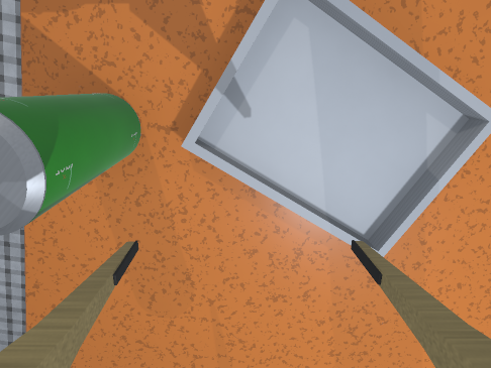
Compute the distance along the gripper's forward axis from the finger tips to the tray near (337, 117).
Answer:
about 107 mm
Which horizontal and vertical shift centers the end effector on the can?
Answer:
77 mm to the left, then 50 mm up
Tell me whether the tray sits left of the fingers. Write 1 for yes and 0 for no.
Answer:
0
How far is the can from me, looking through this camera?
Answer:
about 109 mm
